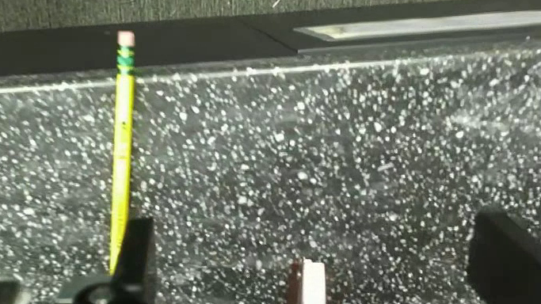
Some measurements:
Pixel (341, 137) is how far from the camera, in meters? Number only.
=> 0.305
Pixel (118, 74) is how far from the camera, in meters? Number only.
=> 0.284
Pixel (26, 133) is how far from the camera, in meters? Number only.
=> 0.278
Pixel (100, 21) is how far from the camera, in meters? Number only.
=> 1.120
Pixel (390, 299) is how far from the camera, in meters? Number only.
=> 0.330
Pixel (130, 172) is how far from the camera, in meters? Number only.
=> 0.288
